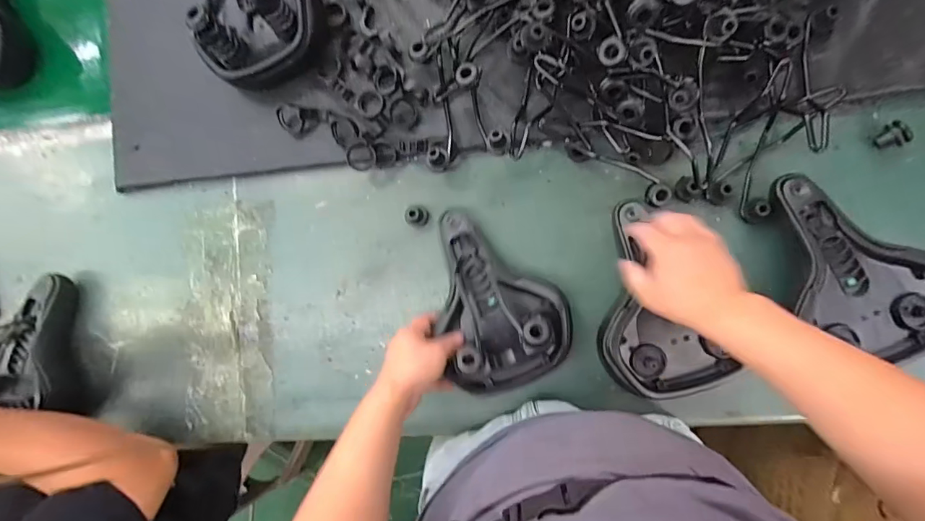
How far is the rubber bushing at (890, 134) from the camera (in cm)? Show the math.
Opposite edges: (872, 144), (909, 126)
Actual size: about 5.3 cm
Apparent size = sqrt((909 - 872)^2 + (144 - 126)^2) = 41 px
Focal length: about 440 px
Distance = focal length * actual size / apparent size = 440 * 5.3 / 41 = 56.9 cm
